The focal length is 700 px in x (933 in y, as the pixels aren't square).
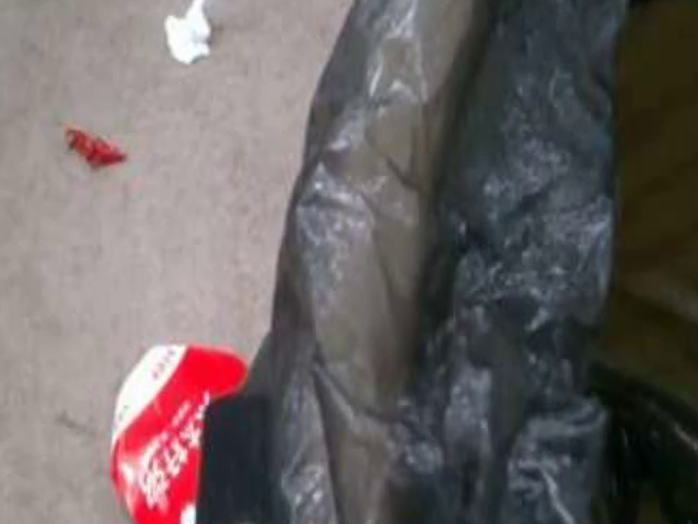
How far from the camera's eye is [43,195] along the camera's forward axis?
2.753ft

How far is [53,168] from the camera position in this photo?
869 millimetres

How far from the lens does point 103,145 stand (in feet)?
2.95

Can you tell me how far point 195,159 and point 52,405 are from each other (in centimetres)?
33.6

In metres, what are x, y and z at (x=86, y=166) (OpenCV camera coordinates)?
(-0.336, -0.092, 0.877)

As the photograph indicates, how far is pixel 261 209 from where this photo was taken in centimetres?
83.0

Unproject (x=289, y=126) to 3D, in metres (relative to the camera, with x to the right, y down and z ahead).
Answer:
(-0.081, -0.131, 0.942)

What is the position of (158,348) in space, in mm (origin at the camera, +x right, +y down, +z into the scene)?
(-186, 63, 664)

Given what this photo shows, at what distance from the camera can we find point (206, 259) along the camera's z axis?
2.513 feet

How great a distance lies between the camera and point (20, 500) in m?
0.57

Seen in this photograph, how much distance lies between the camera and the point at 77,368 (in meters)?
0.66

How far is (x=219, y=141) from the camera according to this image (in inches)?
35.93

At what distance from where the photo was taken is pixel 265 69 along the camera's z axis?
3.358 ft

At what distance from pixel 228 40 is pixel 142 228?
13.01 inches

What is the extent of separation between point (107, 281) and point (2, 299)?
11.8 centimetres

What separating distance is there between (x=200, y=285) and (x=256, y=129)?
9.73 inches
